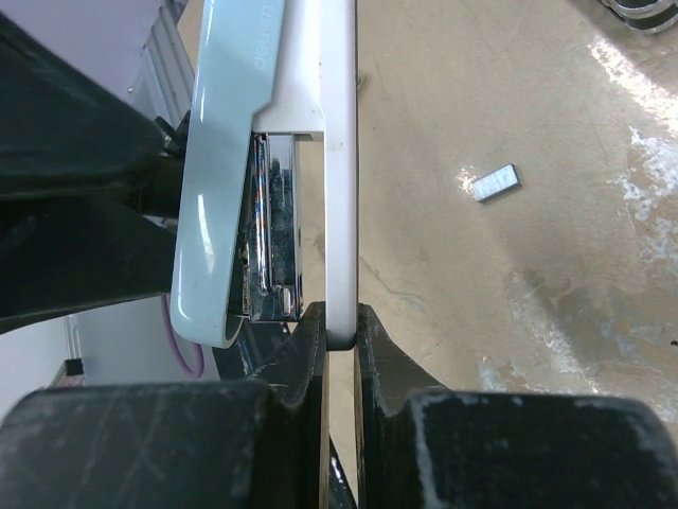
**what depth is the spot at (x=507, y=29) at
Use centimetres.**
23.4 cm

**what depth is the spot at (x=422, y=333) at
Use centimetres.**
26.5 cm

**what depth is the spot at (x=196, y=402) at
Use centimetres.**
3.4 cm

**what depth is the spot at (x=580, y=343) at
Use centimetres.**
20.4 cm

